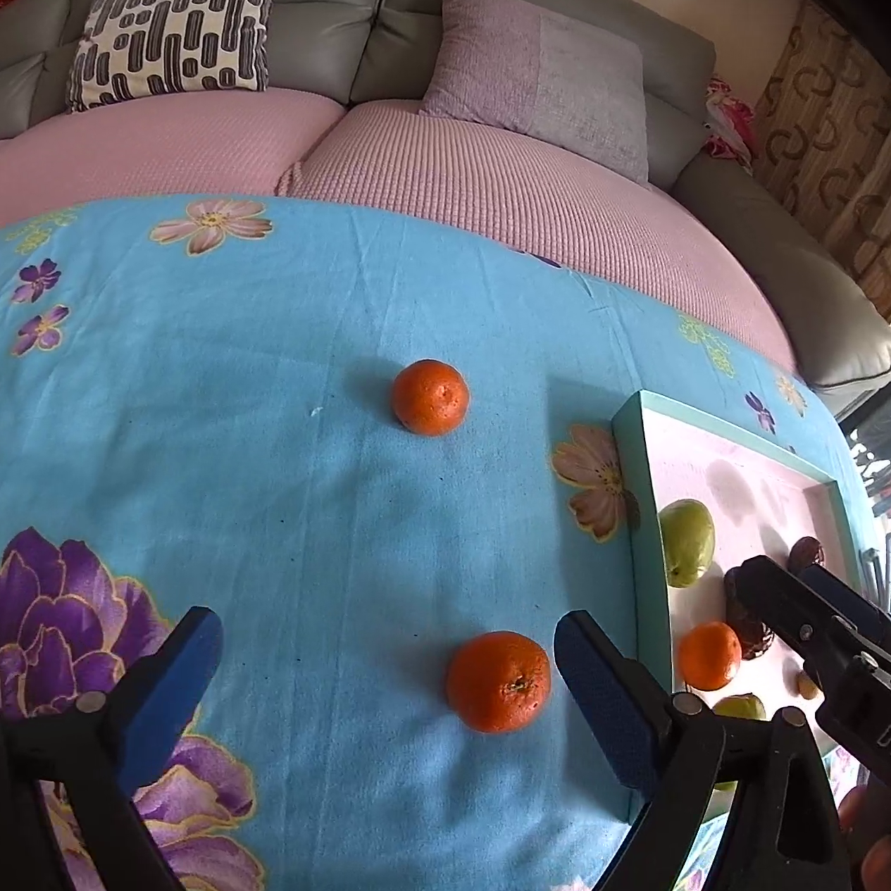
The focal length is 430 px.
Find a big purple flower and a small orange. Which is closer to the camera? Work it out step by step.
Big purple flower: at (51, 629), depth ~ 12.7 cm
Small orange: at (430, 396), depth ~ 18.5 cm
Depths: 12.7 < 18.5
Answer: big purple flower
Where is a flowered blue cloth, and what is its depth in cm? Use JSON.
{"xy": [129, 415], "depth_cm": 17.7}
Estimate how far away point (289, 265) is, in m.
0.236
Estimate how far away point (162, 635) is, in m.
0.140
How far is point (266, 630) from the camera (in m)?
0.150
